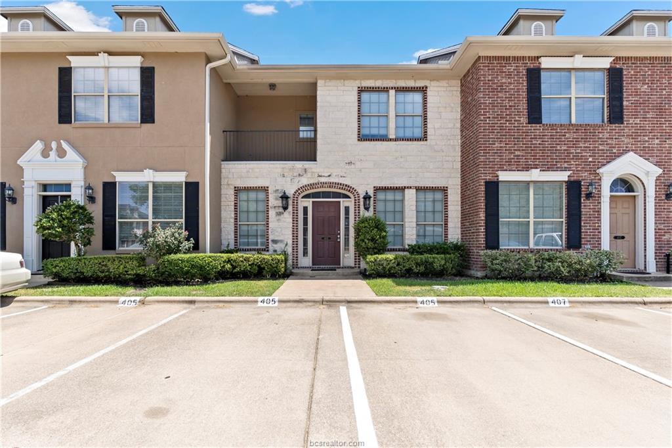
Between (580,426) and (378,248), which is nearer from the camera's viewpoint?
(580,426)

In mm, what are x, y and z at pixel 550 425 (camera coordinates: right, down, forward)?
(1711, 1606, 2797)

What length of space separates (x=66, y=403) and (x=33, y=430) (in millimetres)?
423

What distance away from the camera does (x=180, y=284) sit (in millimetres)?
8789

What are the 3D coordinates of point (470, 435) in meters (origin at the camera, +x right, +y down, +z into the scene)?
(1.02, 1.60, 2.65)

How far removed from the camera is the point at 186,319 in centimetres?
598

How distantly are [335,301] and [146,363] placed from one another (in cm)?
378

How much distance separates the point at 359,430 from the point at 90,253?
398 inches

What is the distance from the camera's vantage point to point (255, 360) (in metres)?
4.14

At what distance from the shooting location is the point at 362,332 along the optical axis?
5.24 m

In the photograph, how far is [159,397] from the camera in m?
3.24

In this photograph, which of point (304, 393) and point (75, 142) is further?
point (75, 142)

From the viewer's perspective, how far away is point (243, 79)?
11.5 meters

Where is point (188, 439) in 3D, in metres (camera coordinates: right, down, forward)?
(-1.10, 1.60, 2.60)

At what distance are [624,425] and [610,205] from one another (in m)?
9.53

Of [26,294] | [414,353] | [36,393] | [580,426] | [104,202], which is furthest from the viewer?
[104,202]

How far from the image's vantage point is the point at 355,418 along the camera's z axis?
2885 mm

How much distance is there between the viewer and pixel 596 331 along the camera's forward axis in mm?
5305

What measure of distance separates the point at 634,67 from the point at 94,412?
46.3 feet

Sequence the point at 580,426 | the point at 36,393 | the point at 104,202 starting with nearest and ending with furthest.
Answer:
the point at 580,426, the point at 36,393, the point at 104,202

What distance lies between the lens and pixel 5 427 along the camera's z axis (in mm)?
2760

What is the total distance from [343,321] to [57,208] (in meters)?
8.07

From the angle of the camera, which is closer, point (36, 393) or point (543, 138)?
point (36, 393)
